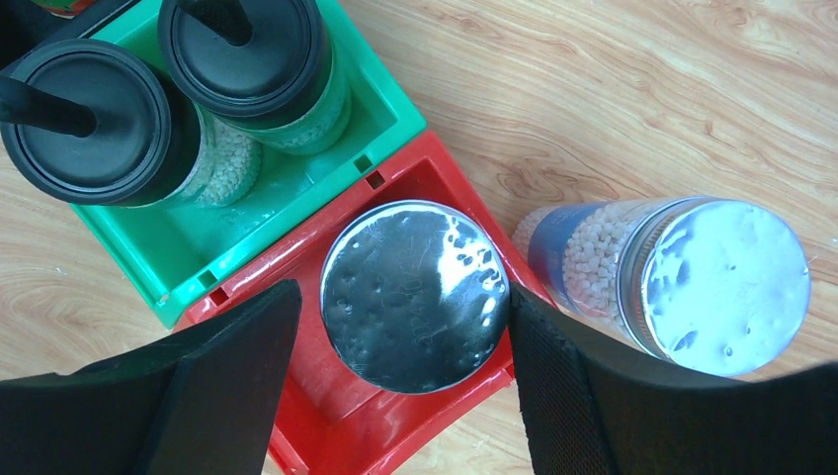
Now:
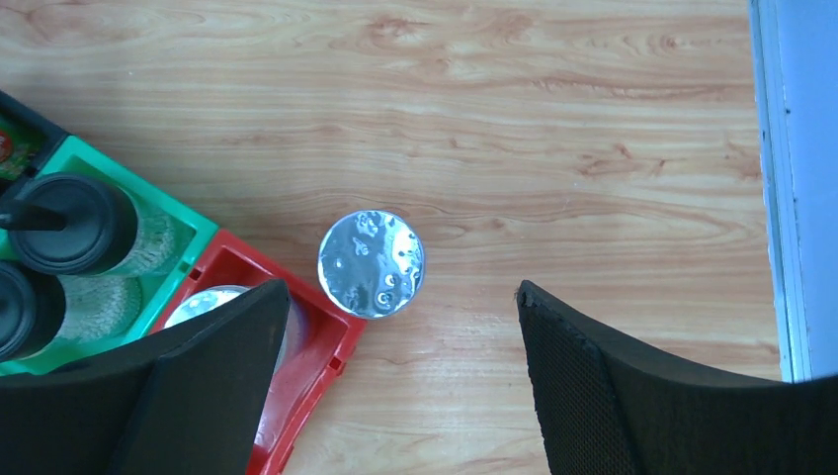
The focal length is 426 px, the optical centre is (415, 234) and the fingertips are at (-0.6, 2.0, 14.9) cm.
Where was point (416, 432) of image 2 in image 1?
[521, 456]
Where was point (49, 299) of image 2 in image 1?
[181, 137]
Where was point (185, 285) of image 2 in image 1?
[355, 189]
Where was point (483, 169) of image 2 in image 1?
[730, 177]
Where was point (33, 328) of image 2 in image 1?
[155, 171]
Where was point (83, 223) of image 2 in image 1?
[269, 46]
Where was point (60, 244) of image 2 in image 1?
[220, 65]
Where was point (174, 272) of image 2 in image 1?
[346, 165]
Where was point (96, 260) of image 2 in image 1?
[263, 113]
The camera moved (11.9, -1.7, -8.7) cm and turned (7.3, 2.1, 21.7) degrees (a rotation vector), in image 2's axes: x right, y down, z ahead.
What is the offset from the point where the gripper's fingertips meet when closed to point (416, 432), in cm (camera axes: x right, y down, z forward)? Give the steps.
Same point in image 1: (521, 456)
Lens distortion: small
With the camera's turn undone = (521, 456) rotated by (-7.3, -2.1, -21.7) degrees = (601, 468)
Parallax in x = 601 - 416 = 185 px
Pixels from centre = 601 - 415 = 186 px
Depth = (focal length × move right - pixels from centre × move ahead) / parallax = (426 × 11.9 - 186 × (-8.7)) / 185 = (5069.4 - (-1618.2)) / 185 = 6687.6 / 185 = 36.1 cm
Right of the camera = (x - centre x) × depth / focal length = (416 - 415) × 36.1 / 426 = 0.1 cm
Down from the camera = (y - centre y) × depth / focal length = (432 - 234) × 36.1 / 426 = 16.8 cm
Offset = (right, down, depth) - fingertips = (0.1, 16.8, 36.1) - (-0.6, 2.0, 14.9) = (0.7, 14.8, 21.2) cm
Between the fingers? no
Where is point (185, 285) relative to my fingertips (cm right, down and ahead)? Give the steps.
Same point in image 1: (355, 189)
Lens distortion: small
With the camera's turn undone = (355, 189) rotated by (-7.3, -2.1, -21.7) degrees = (337, 270)
Parallax in x = 337 - 185 = 152 px
Pixels from centre = 337 - 415 = -78 px
Depth = (focal length × move right - pixels from centre × move ahead) / parallax = (426 × 11.9 - (-78) × (-8.7)) / 152 = (5069.4 - 678.6) / 152 = 4390.8 / 152 = 28.9 cm
Right of the camera = (x - centre x) × depth / focal length = (185 - 415) × 28.9 / 426 = -15.6 cm
Down from the camera = (y - centre y) × depth / focal length = (285 - 234) × 28.9 / 426 = 3.5 cm
Offset = (right, down, depth) - fingertips = (-15.6, 3.5, 28.9) - (-0.6, 2.0, 14.9) = (-15.0, 1.5, 14.0) cm
Between the fingers? no
